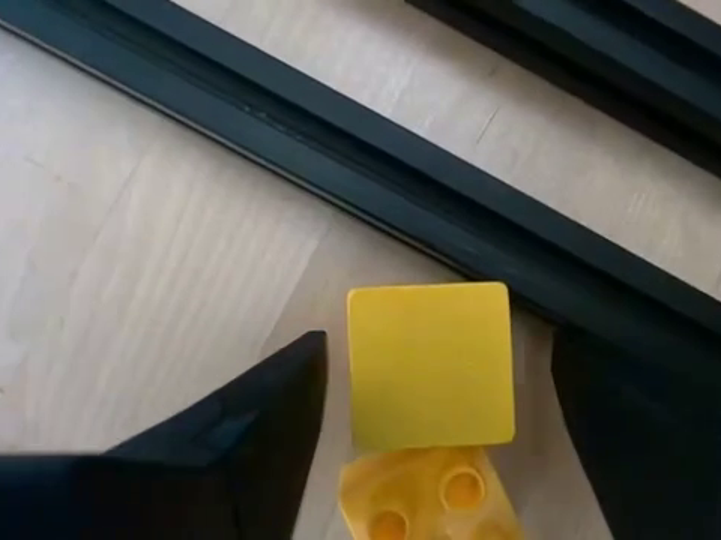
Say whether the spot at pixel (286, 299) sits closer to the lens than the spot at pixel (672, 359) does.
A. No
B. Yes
A
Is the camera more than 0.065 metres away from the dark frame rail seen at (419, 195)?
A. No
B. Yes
B
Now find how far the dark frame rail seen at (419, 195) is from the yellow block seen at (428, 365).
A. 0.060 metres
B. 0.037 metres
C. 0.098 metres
B
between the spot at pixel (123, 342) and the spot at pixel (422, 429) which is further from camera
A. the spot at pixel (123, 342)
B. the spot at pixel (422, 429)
A
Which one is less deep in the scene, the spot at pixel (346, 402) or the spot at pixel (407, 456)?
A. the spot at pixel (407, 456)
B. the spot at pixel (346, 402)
A
